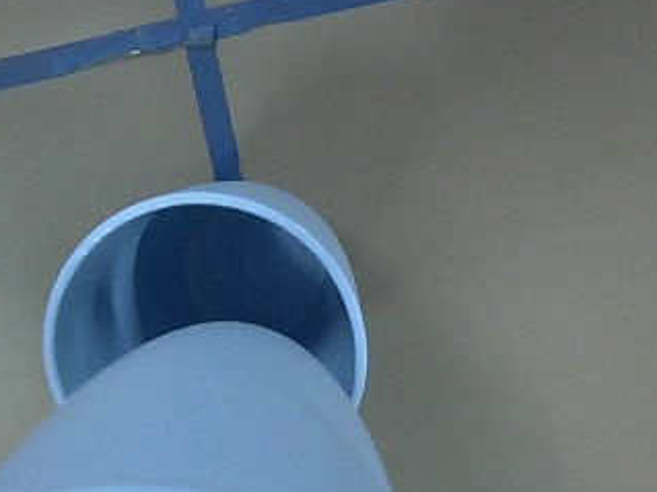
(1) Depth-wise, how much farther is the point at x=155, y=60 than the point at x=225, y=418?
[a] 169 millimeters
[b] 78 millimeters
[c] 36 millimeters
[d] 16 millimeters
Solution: [a] 169 millimeters
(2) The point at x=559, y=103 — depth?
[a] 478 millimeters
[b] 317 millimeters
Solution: [b] 317 millimeters
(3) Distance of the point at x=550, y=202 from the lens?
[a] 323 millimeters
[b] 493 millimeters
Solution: [a] 323 millimeters
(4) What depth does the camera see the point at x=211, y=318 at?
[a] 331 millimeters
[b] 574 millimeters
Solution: [a] 331 millimeters
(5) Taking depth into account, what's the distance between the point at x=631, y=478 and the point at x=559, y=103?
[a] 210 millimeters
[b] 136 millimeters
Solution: [b] 136 millimeters
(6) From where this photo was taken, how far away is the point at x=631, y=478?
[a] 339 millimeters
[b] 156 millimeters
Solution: [a] 339 millimeters
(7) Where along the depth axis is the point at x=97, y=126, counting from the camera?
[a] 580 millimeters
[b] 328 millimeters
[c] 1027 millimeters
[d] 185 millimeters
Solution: [b] 328 millimeters
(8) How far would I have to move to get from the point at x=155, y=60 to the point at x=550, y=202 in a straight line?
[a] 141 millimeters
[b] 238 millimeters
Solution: [a] 141 millimeters
